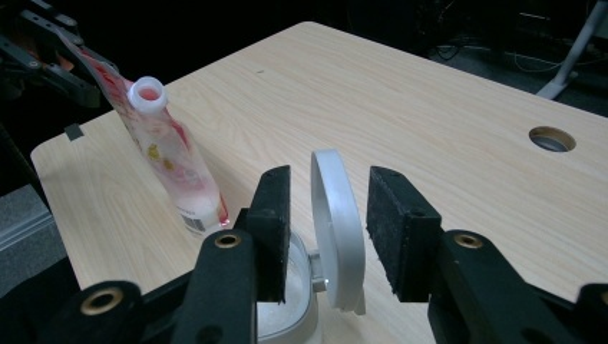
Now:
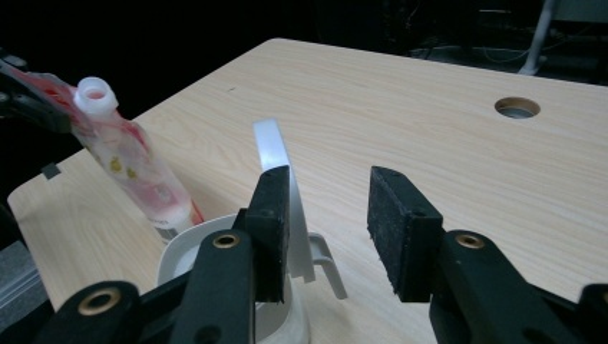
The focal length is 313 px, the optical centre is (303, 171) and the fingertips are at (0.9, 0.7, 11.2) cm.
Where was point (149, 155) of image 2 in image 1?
[189, 152]
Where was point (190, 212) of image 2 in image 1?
[217, 206]
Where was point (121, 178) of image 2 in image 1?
[157, 165]
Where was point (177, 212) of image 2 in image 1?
[205, 205]
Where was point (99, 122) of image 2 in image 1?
[147, 116]
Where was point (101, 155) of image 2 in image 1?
[140, 139]
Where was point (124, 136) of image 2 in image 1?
[170, 131]
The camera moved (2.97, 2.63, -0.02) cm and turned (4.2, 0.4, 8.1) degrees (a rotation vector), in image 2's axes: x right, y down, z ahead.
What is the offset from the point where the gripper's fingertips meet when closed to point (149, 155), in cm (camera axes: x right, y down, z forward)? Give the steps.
Match in image 1: (189, 152)
Lens distortion: small
With the camera's turn undone = (189, 152) rotated by (-4.2, -0.4, -8.1) degrees = (187, 191)
Parallax in x = 187 - 149 = 38 px
Pixels from centre = 187 - 303 = -116 px
Depth = (focal length * move right - pixels from centre * move ahead) / parallax = (313 * 2.97 - (-116) * (-0.02)) / 38 = (929.61 - 2.32) / 38 = 927.29 / 38 = 24.4 cm
Right of the camera = (x - centre x) * depth / focal length = (149 - 303) * 24.4 / 313 = -12.0 cm
Down from the camera = (y - centre y) * depth / focal length = (155 - 171) * 24.4 / 313 = -1.2 cm
Offset = (right, down, depth) - fingertips = (-12.0, -1.2, 24.4) - (0.9, 0.7, 11.2) = (-12.9, -1.9, 13.2) cm
If I closed now, would that point be between the fingertips? no
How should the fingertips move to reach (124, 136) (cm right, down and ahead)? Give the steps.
Match in image 1: (170, 131)
Lens distortion: small
With the camera's turn undone = (170, 131) rotated by (-4.2, -0.4, -8.1) degrees = (165, 173)
Parallax in x = 165 - 124 = 41 px
Pixels from centre = 165 - 303 = -138 px
Depth = (focal length * move right - pixels from centre * move ahead) / parallax = (313 * 2.97 - (-138) * (-0.02)) / 41 = (929.61 - 2.76) / 41 = 926.85 / 41 = 22.6 cm
Right of the camera ~ -13.1 cm
Down from the camera ~ -2.5 cm
Offset = (right, down, depth) - fingertips = (-13.1, -2.5, 22.6) - (0.9, 0.7, 11.2) = (-14.0, -3.2, 11.4) cm
If I closed now, would that point be between the fingertips? no
